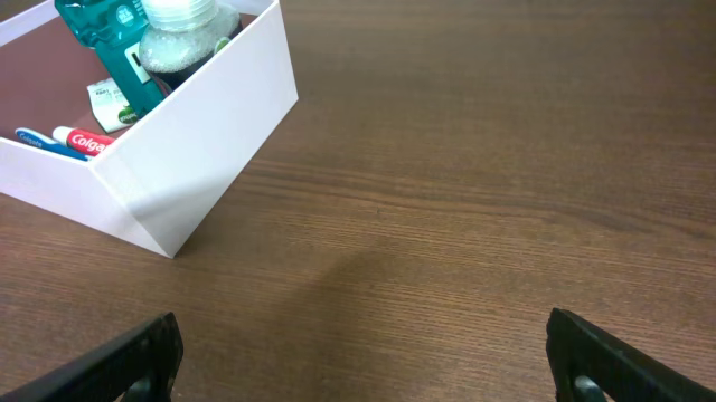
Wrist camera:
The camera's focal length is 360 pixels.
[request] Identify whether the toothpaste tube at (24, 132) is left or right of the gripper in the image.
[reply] Looks like left.
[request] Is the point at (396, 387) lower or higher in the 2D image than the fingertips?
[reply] The point at (396, 387) is lower in the 2D image.
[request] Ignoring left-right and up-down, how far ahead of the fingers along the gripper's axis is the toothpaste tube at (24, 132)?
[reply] Roughly 8.6 inches.
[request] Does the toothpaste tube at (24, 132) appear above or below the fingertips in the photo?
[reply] The toothpaste tube at (24, 132) appears above the fingertips in the photo.
